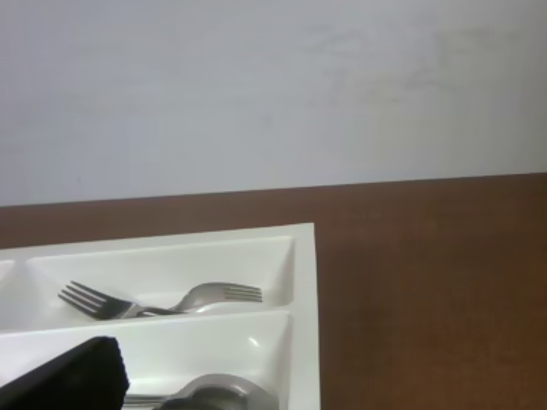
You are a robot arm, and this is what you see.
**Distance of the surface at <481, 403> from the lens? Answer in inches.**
About 11.6 in

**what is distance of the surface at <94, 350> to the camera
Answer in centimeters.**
About 9.2 cm

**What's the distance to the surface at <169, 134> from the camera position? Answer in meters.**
About 0.632 m

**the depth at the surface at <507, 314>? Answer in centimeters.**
About 36.5 cm

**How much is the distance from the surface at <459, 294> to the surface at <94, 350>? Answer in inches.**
About 14.4 in

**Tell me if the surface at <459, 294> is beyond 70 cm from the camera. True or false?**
False

